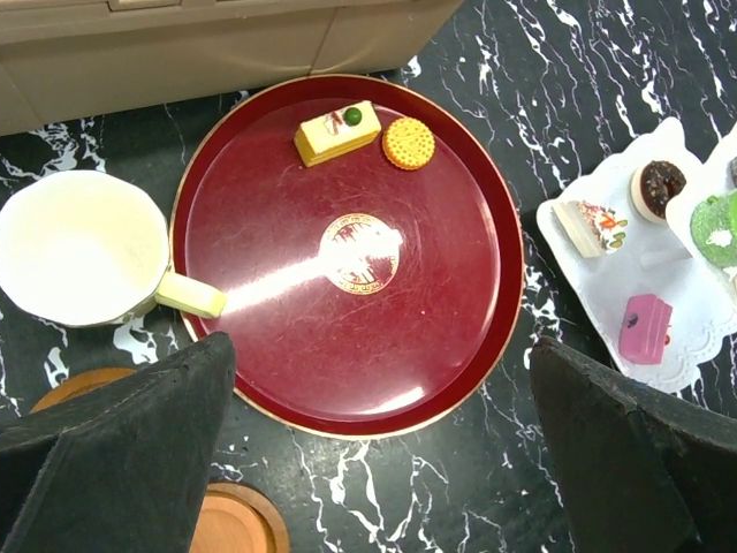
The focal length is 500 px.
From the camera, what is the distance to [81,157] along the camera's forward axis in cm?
37.5

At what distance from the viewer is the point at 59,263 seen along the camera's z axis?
26.2 centimetres

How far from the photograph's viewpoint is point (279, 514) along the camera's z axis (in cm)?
38.3

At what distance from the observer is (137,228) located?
27.6 centimetres

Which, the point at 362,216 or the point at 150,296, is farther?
the point at 362,216

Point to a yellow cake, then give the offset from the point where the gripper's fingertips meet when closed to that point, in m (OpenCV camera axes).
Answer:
[337,130], offset (-0.028, -0.136, 0.252)

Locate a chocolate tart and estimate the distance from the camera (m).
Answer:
[660, 184], 0.525 m

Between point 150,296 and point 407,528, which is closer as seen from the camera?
point 150,296

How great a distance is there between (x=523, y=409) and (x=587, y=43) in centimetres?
41.6

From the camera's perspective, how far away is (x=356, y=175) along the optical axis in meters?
0.439

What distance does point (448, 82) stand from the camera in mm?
488

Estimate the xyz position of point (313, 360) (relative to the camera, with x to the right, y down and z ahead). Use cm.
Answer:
(-4.4, 6.8, 40.5)

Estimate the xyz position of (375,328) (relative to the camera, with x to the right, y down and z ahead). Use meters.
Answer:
(0.007, 0.045, 0.425)

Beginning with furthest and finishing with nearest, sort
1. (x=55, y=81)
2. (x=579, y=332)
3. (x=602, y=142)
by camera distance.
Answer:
1. (x=602, y=142)
2. (x=579, y=332)
3. (x=55, y=81)

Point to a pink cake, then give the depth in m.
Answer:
[646,328], 0.487 m

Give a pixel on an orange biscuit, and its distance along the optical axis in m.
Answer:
(409, 143), 0.447 m

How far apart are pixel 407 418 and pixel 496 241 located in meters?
0.186

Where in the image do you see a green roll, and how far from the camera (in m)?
(735, 227), 0.357 m

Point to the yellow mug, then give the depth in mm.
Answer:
(81, 248), 266 mm

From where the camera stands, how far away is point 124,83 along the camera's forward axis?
1.111ft

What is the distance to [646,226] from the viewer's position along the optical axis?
53.4cm

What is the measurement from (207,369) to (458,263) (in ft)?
1.164

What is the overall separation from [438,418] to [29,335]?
1.004 feet
